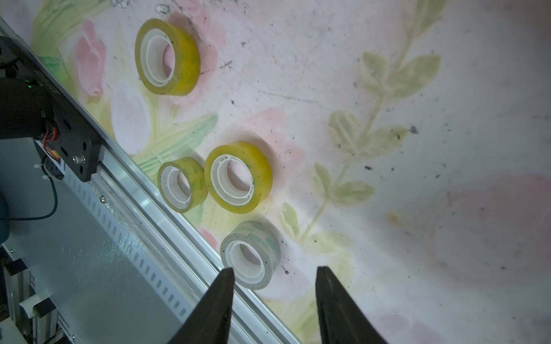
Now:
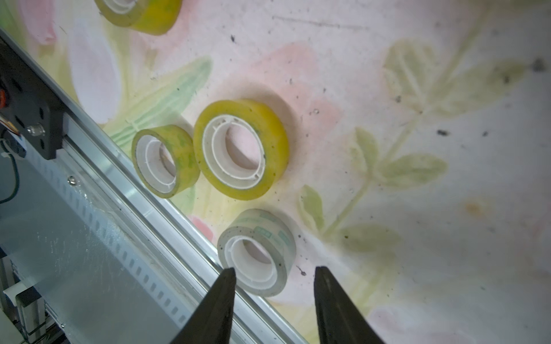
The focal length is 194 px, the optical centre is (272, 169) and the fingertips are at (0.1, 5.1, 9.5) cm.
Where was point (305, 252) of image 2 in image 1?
[287, 254]
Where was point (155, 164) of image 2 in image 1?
[174, 187]
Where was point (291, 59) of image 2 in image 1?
[271, 117]
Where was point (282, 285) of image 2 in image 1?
[268, 279]
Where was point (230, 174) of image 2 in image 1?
[230, 195]
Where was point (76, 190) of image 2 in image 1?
[104, 207]
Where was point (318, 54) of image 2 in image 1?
[288, 115]
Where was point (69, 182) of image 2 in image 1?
[100, 200]
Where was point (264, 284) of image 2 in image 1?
[255, 279]
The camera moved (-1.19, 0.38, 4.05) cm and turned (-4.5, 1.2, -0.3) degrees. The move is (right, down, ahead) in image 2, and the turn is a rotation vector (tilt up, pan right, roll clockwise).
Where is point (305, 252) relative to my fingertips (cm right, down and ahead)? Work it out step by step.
Match in image 1: (287, 254)
Lens distortion: small
With the camera's turn undone = (287, 254) rotated by (4.5, -1.2, 0.3) degrees = (282, 236)
Shift in x = 282 - 305 = -23 px
Pixels from centre = 282 - 272 = 10 px
Depth = (focal length · move right - pixels from centre · move ahead) / shift = (194 · (-1.19) - 10 · 4.05) / (-23) = (-230.86 - 40.5) / (-23) = -271.36 / (-23) = 11.8 cm
Right of the camera ≈ 2.0 cm
Down from the camera ≈ 4.8 cm
From the fingertips = (right, down, depth) - fingertips = (2.0, 4.8, 11.8) - (0.1, 5.1, 9.5) = (1.9, -0.3, 2.3) cm
If I closed now, would that point be between the fingertips? no
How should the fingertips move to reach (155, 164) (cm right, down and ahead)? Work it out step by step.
Match in image 1: (174, 187)
Lens distortion: small
With the camera's turn undone = (174, 187) rotated by (4.5, -1.2, 0.3) degrees = (169, 171)
Shift in x = 169 - 155 = 14 px
Pixels from centre = 169 - 272 = -103 px
Depth = (focal length · move right - pixels from centre · move ahead) / shift = (194 · (-1.19) - (-103) · 4.05) / 14 = (-230.86 - (-417.15)) / 14 = 186.29 / 14 = 13.3 cm
Right of the camera = (x - centre x) · depth / focal length = (155 - 272) · 13.3 / 194 = -8.0 cm
Down from the camera = (y - centre y) · depth / focal length = (164 - 169) · 13.3 / 194 = -0.3 cm
From the fingertips = (right, down, depth) - fingertips = (-8.0, -0.3, 13.3) - (0.1, 5.1, 9.5) = (-8.1, -5.4, 3.8) cm
If I closed now, would that point be between the fingertips? no
